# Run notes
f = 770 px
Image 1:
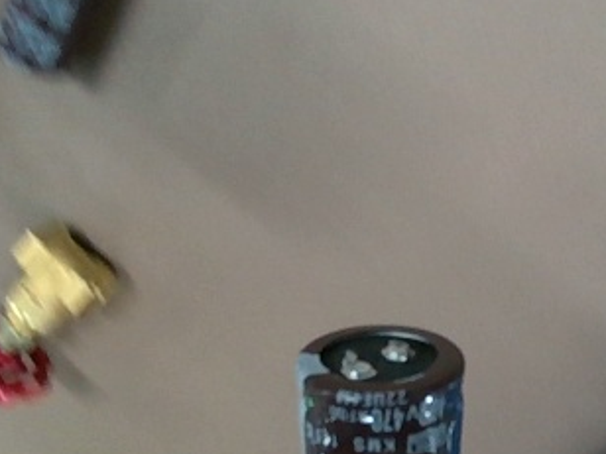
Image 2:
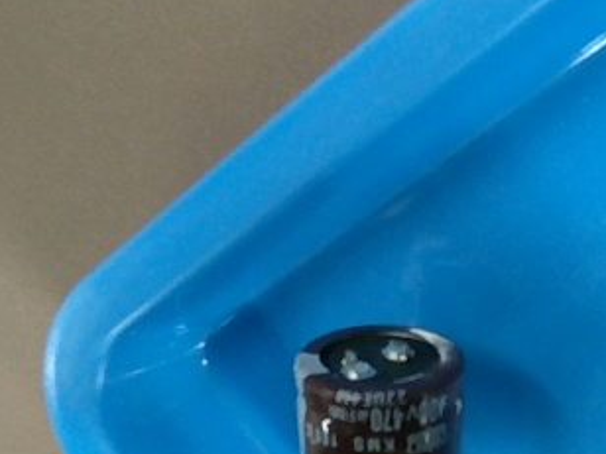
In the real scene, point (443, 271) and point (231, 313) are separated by 51 mm, point to point.
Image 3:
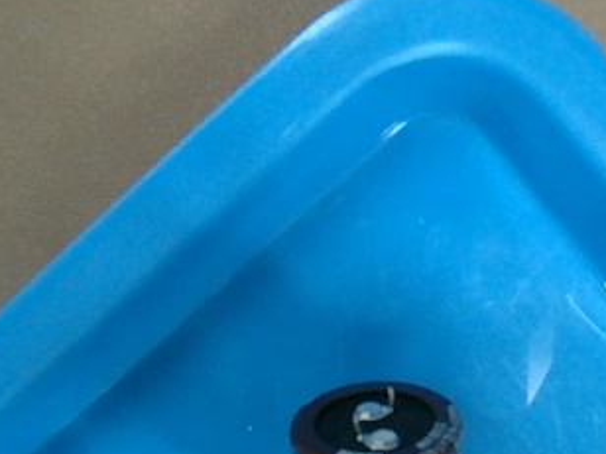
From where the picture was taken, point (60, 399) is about 164 mm away.
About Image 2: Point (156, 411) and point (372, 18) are 101 mm apart.
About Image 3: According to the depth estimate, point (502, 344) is 164 mm from the camera.
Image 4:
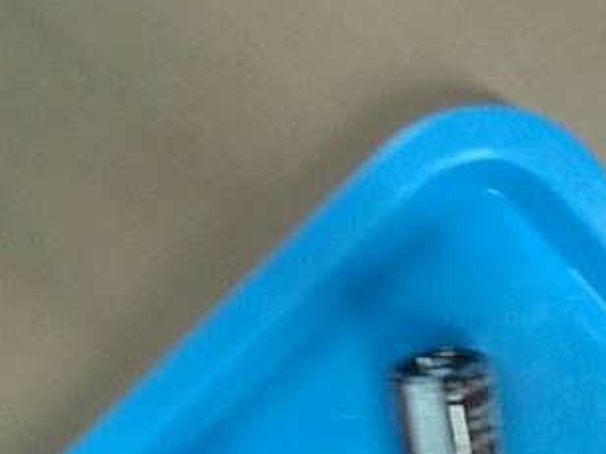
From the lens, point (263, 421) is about 245 mm away.
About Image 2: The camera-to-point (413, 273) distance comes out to 164 mm.
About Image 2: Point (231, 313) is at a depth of 181 mm.
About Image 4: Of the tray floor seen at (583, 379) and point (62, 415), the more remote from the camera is point (62, 415).
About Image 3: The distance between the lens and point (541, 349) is 163 mm.
